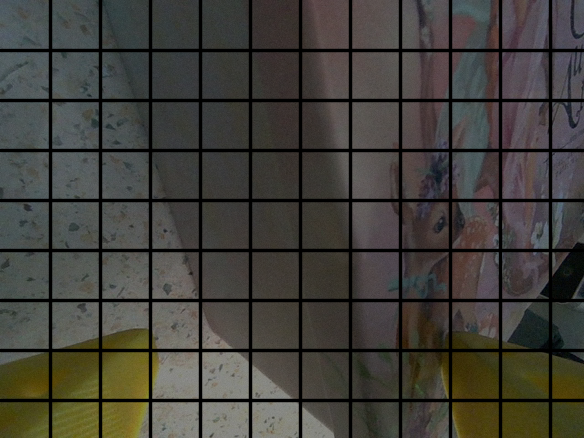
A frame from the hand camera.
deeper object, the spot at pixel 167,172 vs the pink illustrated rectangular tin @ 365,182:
The spot at pixel 167,172.
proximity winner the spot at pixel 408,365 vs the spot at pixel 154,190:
The spot at pixel 408,365.
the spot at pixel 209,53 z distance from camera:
7.1 cm.
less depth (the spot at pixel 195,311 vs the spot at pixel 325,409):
The spot at pixel 325,409.
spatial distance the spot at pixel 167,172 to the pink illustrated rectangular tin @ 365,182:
7.6 cm.
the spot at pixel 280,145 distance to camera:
6.5 cm.
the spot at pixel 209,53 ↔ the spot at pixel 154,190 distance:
6.4 cm.
